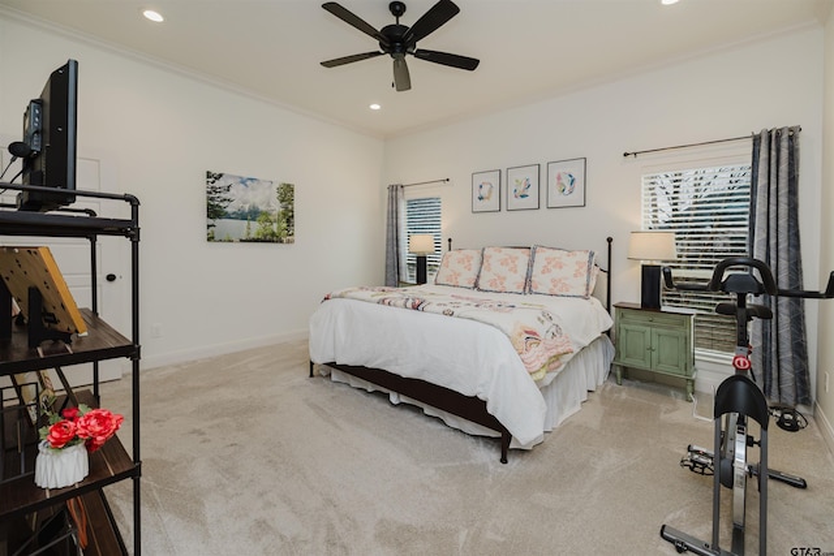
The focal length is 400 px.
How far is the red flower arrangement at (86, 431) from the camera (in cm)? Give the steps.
Endpoints: (39, 429), (116, 432)
Physical size: about 20.8 cm
Size in pixels = sqrt((116 - 39)^2 + (432 - 429)^2) = 77 px
Distance = focal length * physical size / size in pixels = 400 * 20.8 / 77 = 108.1 cm
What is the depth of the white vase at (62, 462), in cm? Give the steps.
Endpoints: (35, 465), (89, 465)
Physical size: about 13.7 cm
Size in pixels = 89 - 35 = 54 px
Distance = focal length * physical size / size in pixels = 400 * 13.7 / 54 = 101.5 cm
